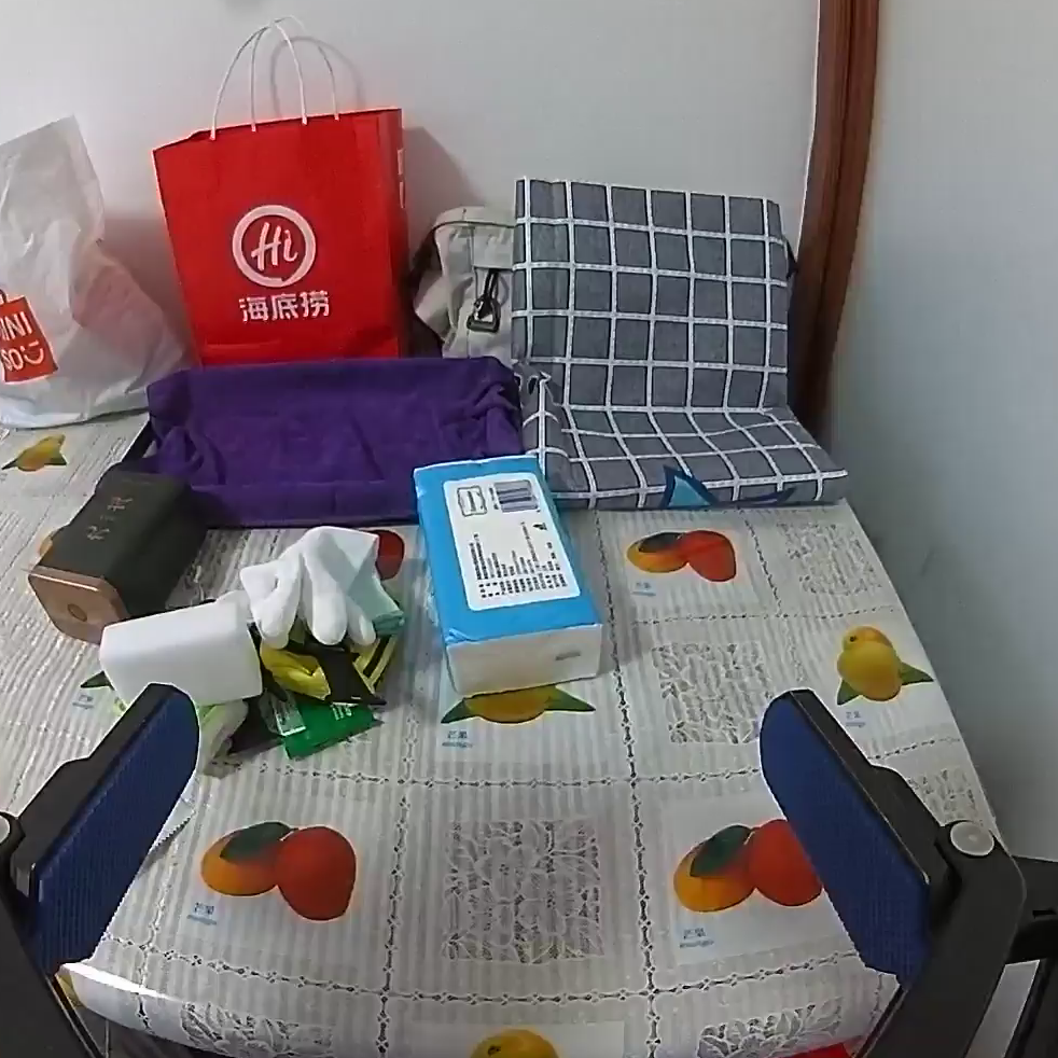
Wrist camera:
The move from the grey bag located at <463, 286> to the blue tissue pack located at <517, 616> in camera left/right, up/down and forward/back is 0.037 m to the right, 0.278 m down and 0.281 m back.
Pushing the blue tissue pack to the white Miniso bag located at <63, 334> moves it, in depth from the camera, farther
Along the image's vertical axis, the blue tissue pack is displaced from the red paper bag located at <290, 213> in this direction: down.
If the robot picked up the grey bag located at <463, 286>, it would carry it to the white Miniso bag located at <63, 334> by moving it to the left in the frame.
